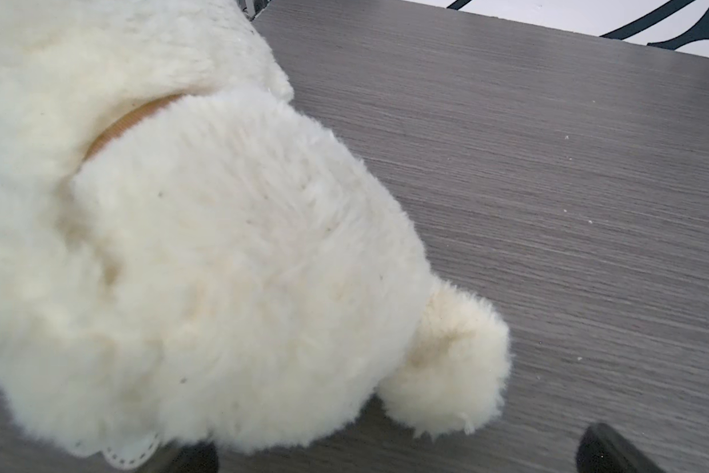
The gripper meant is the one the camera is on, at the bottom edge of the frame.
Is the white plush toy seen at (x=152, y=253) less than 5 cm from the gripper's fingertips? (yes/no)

No.

